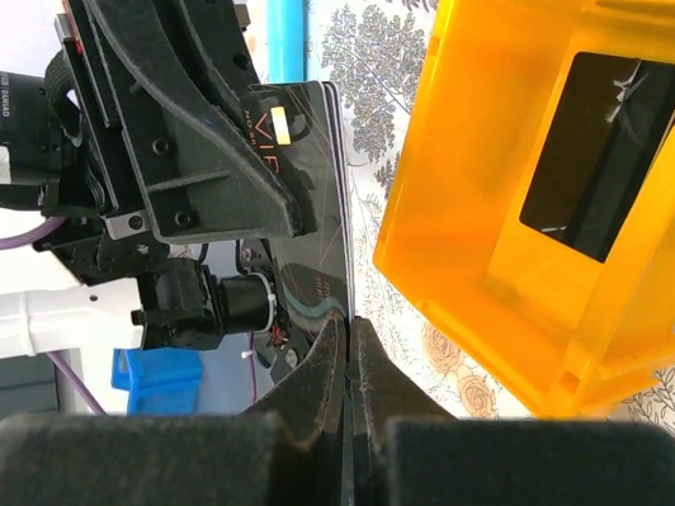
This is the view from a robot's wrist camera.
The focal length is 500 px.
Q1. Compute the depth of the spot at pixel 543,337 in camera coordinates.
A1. 24.6cm

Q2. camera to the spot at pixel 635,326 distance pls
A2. 17.4cm

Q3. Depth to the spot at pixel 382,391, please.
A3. 8.9cm

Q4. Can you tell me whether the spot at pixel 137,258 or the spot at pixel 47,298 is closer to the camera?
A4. the spot at pixel 137,258

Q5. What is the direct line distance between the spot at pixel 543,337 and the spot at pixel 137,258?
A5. 25.7cm

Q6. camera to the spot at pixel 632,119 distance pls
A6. 20.7cm

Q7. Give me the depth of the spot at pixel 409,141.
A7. 22.4cm

